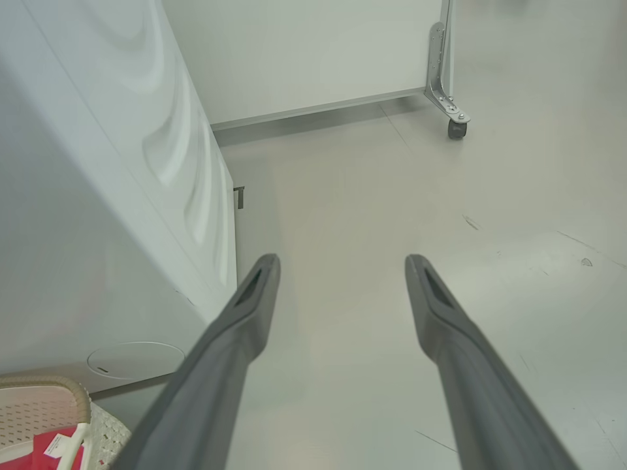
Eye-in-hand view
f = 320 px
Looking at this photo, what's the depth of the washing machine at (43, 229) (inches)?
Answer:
That's 9.5 in.
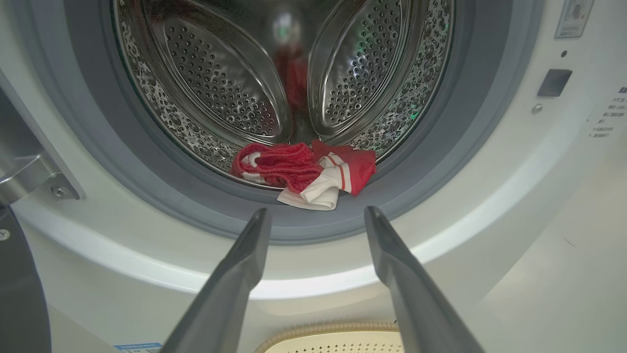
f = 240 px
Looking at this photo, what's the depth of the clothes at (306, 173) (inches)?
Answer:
That's 11.0 in.
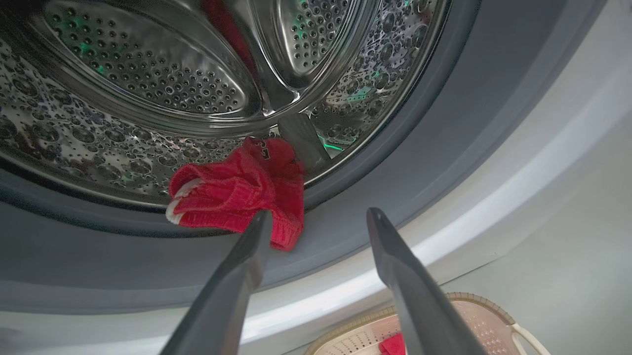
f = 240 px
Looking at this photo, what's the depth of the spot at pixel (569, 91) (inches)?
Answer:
That's 4.3 in.
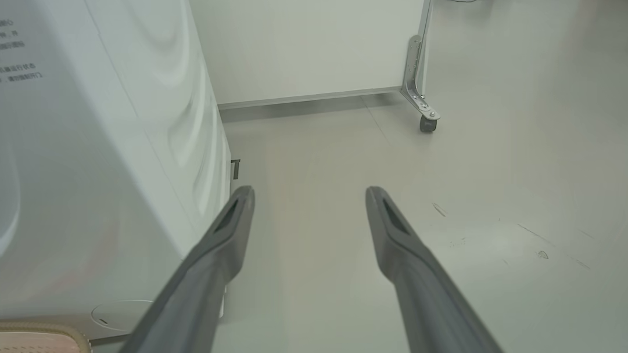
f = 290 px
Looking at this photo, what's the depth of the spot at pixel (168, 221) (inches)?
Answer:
That's 11.2 in.
